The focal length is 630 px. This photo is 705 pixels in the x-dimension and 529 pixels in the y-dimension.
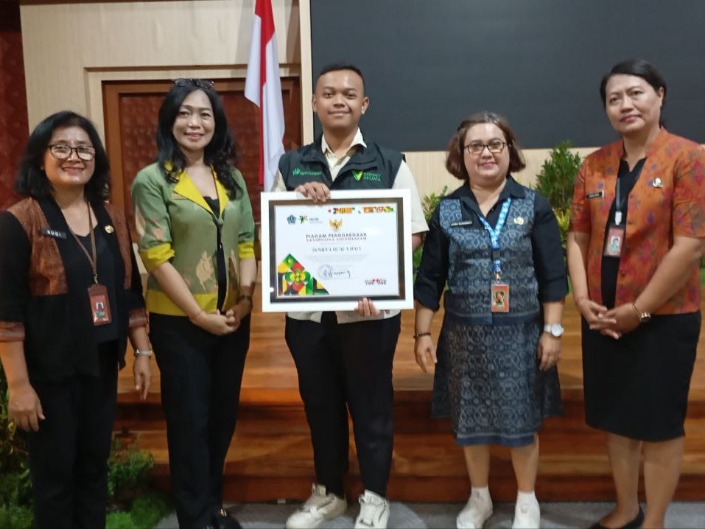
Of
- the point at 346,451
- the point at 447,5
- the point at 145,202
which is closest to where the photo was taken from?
the point at 145,202

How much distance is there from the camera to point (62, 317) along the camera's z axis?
164cm

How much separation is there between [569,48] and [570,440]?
3626mm

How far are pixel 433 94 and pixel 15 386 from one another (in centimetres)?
419

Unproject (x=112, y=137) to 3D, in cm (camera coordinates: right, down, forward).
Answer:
(-199, -106, 527)

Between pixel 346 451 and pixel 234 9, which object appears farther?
pixel 234 9

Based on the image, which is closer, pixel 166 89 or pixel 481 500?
pixel 481 500

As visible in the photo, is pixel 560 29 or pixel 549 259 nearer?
pixel 549 259

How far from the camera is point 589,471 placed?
2379 mm

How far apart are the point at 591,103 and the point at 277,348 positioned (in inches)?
135

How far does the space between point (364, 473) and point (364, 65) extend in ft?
12.3

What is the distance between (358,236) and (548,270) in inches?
23.8

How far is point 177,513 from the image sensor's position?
1.97m

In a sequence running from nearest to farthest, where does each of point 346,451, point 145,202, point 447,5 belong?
1. point 145,202
2. point 346,451
3. point 447,5

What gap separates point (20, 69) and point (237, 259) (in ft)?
14.3

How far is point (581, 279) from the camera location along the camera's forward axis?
78.1 inches

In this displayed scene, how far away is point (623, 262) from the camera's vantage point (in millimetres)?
1864

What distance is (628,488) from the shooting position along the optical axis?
2.06 m

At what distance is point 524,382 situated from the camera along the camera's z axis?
6.50ft

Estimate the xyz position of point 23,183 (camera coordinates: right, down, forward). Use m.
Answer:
(-0.85, -0.21, 1.64)

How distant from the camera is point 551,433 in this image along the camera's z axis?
8.45 feet

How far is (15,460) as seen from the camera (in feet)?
7.07

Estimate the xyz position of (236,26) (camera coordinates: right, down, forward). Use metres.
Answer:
(-0.93, -1.90, 5.07)
